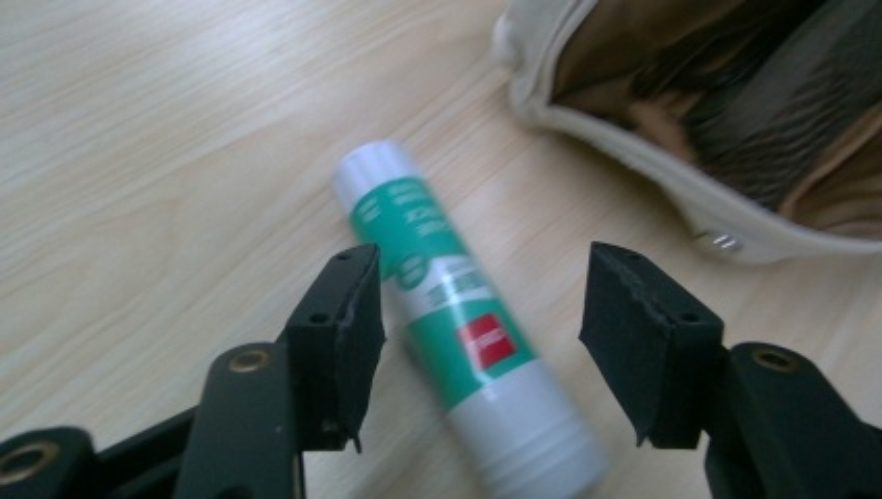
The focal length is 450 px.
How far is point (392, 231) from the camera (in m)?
0.116
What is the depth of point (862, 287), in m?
0.137
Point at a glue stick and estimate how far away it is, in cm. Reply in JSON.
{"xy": [519, 425], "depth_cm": 9.8}
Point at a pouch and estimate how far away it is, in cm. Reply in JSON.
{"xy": [720, 90], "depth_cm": 11.5}
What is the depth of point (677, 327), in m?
0.068
